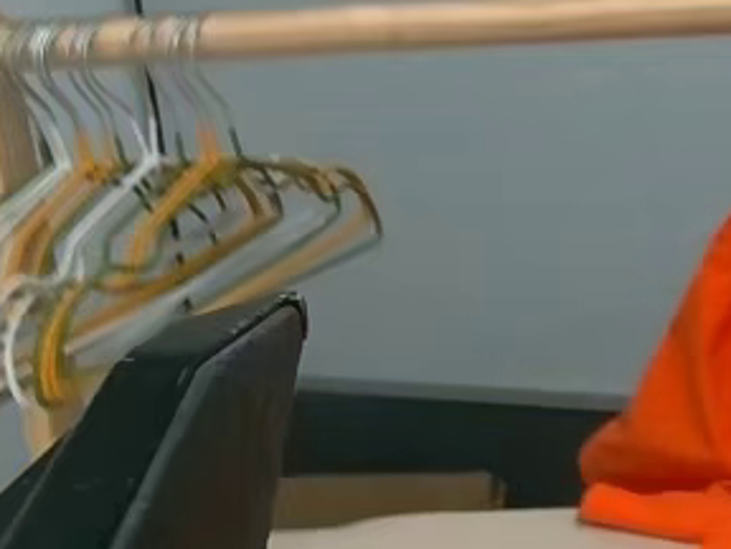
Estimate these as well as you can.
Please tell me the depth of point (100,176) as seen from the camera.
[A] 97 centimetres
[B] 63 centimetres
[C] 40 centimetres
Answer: B
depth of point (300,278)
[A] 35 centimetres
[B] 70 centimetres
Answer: B
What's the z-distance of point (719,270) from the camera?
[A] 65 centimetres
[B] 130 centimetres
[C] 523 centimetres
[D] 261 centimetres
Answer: A
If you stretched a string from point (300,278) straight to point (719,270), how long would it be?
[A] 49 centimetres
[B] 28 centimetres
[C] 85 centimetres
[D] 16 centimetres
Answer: B
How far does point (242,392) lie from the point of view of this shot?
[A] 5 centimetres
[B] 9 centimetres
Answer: B
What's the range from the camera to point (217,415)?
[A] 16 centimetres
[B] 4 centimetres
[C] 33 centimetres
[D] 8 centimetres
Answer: D
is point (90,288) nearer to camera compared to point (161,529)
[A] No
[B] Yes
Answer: A
